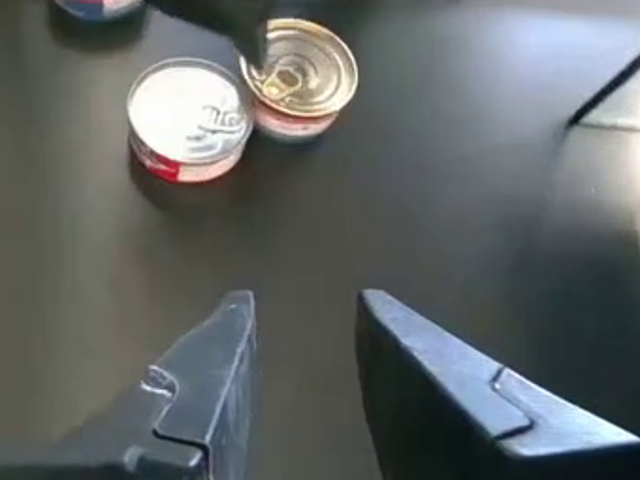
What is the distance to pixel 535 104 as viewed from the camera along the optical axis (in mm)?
552

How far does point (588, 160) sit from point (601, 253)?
0.087 metres

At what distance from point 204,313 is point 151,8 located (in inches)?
10.11

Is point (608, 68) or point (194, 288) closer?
point (194, 288)

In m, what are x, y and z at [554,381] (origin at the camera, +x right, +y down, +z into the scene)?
(0.162, 0.098, 0.445)

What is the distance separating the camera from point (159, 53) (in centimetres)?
46.1

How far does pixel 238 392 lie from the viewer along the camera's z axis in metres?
0.076

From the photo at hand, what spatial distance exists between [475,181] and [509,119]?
78 millimetres

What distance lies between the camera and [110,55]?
448mm

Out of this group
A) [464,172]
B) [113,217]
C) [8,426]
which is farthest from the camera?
[464,172]

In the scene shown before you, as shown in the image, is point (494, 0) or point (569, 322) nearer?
point (569, 322)

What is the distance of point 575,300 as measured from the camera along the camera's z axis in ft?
1.572

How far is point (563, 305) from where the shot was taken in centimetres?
47.4

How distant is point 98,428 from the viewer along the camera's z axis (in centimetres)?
6.0

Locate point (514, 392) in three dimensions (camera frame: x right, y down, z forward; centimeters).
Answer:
(2.2, 1.7, 7.1)

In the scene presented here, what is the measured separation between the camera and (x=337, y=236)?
0.442 m

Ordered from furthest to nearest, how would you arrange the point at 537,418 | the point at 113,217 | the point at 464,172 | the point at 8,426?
the point at 464,172
the point at 113,217
the point at 8,426
the point at 537,418

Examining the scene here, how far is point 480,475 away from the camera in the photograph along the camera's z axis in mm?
64

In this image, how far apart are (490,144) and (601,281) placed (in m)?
0.137

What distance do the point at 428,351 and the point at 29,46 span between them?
1.469 ft

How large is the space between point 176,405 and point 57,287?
0.339 meters

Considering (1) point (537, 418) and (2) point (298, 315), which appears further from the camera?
(2) point (298, 315)

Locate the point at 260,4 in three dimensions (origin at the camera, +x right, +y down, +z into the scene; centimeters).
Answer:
(-2.9, -11.5, 29.4)
